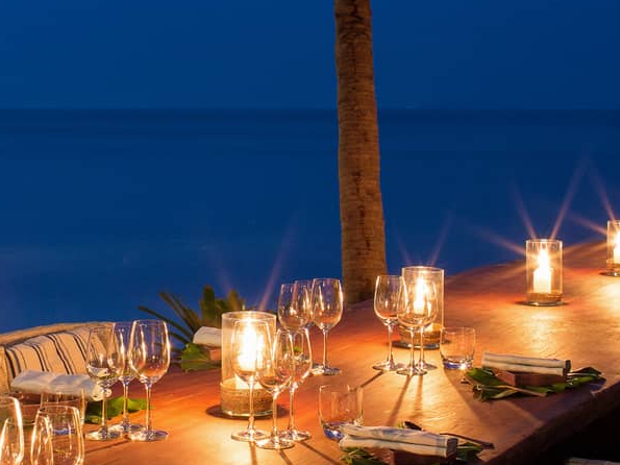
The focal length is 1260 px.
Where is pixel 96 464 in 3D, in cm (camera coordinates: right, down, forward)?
(-44, 47, 257)

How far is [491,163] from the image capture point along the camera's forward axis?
40540 millimetres

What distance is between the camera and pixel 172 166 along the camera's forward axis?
4030 cm

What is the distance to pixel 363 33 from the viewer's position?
6.37m

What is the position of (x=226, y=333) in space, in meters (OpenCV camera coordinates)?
(-0.19, 0.23, 2.94)

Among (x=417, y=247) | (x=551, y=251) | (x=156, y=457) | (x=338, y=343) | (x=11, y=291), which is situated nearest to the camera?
(x=156, y=457)

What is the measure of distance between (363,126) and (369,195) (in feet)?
1.16

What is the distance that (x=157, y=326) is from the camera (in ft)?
9.10

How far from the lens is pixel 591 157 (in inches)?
1738

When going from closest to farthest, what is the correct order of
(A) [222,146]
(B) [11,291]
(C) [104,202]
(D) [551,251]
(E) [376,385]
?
1. (E) [376,385]
2. (D) [551,251]
3. (B) [11,291]
4. (C) [104,202]
5. (A) [222,146]

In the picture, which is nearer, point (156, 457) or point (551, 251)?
point (156, 457)

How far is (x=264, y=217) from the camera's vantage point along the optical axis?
2567cm

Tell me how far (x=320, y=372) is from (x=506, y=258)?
55.9ft

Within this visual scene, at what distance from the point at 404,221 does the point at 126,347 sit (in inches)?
874

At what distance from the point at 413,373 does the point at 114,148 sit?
51096mm

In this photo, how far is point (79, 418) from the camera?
2.09 metres

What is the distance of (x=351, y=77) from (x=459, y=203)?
70.3 feet

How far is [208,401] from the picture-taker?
3.16 meters

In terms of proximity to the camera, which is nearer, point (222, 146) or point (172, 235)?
point (172, 235)

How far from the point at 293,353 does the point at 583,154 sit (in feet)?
146

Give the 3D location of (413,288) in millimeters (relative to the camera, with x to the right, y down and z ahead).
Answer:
(284, 154, 3510)

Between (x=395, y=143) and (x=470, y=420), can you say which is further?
(x=395, y=143)

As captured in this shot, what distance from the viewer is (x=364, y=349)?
3846 mm
